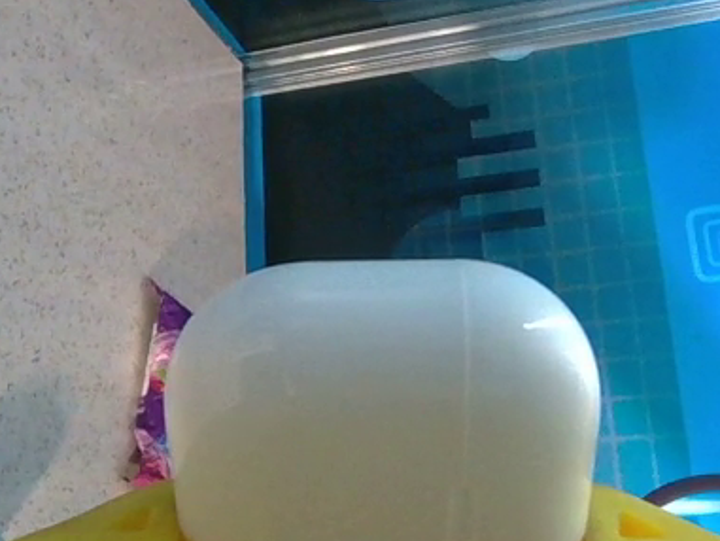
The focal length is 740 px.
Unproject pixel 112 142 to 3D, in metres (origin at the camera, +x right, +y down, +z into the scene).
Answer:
(-0.177, -0.091, 0.527)

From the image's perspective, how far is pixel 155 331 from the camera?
1.748 feet

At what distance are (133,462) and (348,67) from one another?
0.51m

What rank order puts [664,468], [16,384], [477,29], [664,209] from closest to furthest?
[16,384]
[664,468]
[664,209]
[477,29]

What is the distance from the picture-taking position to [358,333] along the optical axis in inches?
2.73

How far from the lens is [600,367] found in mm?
718

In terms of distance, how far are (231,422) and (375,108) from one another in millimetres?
787

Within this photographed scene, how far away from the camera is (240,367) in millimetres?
70

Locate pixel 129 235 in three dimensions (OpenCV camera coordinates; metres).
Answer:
(-0.167, -0.026, 0.537)

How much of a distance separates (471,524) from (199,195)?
615 millimetres

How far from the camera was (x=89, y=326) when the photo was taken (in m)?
0.48

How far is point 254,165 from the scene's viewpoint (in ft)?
2.75

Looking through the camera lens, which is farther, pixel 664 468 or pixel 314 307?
pixel 664 468

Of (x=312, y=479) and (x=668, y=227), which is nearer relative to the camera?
(x=312, y=479)

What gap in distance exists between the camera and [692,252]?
28.26 inches

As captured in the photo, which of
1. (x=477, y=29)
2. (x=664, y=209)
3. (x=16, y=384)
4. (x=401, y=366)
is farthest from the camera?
(x=477, y=29)

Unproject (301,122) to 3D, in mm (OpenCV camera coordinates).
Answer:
(-68, -172, 853)

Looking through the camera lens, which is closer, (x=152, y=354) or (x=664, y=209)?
(x=152, y=354)

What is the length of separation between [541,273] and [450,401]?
705 mm

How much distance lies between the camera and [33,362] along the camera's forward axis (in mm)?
421

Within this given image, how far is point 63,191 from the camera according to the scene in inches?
18.31

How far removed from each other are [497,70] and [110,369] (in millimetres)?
527
